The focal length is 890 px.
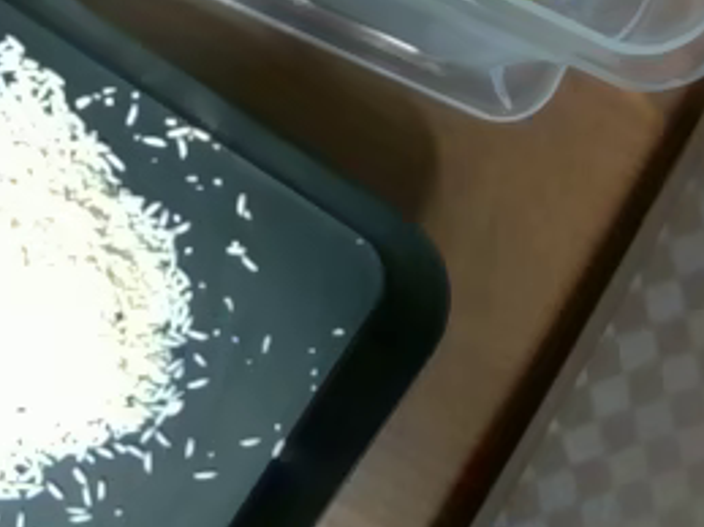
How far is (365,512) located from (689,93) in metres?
0.17

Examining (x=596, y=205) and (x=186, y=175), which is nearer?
(x=186, y=175)

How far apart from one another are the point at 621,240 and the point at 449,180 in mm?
60

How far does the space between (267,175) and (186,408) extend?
0.246ft

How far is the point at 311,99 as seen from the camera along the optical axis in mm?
264

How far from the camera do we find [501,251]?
280mm

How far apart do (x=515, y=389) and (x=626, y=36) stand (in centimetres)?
14.1

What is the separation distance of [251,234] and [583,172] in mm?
106

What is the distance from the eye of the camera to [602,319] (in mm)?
284

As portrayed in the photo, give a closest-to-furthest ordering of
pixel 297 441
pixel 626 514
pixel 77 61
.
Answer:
pixel 77 61
pixel 297 441
pixel 626 514

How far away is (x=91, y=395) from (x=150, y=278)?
0.130 feet

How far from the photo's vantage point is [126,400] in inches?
10.39

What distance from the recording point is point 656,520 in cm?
29.7

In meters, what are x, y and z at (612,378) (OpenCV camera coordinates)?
(0.084, 0.038, 0.288)

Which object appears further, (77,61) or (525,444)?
(525,444)

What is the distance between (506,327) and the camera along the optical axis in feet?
0.93

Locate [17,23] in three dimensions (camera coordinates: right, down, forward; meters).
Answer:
(-0.095, -0.068, 0.247)

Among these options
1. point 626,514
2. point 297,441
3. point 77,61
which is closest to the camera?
point 77,61

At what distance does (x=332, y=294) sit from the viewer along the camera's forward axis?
0.27 metres

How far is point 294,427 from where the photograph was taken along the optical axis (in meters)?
0.27

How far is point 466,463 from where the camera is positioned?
287 mm

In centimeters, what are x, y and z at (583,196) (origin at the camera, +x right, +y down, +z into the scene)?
(7.2, -2.1, 28.1)
